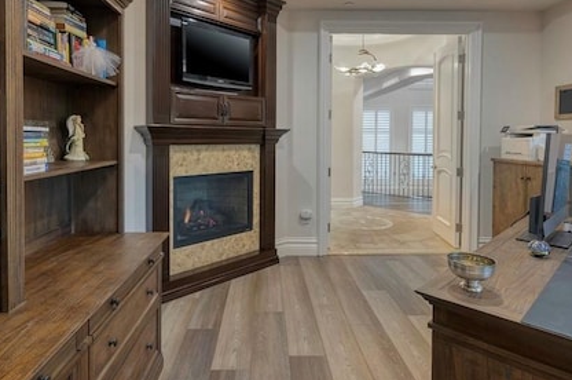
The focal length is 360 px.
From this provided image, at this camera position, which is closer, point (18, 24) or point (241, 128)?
point (18, 24)

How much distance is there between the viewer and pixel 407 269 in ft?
12.2

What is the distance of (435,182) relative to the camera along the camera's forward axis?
197 inches

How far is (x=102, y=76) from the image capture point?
5.77ft

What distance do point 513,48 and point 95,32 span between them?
411 cm

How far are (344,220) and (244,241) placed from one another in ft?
8.55

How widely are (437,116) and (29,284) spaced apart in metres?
4.73

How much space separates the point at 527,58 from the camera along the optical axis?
3.90 metres

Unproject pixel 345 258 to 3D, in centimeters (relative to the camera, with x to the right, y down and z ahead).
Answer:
(63, 70, 400)

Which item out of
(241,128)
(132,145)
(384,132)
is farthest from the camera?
(384,132)

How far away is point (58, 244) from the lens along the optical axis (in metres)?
1.83

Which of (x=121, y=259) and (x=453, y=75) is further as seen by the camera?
(x=453, y=75)

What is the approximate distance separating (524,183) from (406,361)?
2163mm

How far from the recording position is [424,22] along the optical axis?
3.75m

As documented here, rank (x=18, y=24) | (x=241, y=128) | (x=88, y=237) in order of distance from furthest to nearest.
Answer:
(x=241, y=128)
(x=88, y=237)
(x=18, y=24)

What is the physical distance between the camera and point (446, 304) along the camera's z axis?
3.85 feet

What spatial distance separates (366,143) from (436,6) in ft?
24.5

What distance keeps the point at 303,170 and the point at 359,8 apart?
1822 mm

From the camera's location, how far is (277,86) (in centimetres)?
363

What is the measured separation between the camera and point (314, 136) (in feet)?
12.7

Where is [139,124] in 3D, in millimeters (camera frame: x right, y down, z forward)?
(-1129, -510, 2662)

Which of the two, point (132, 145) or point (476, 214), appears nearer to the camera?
point (132, 145)

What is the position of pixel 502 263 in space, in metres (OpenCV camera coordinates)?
(0.84, 0.27, 1.48)
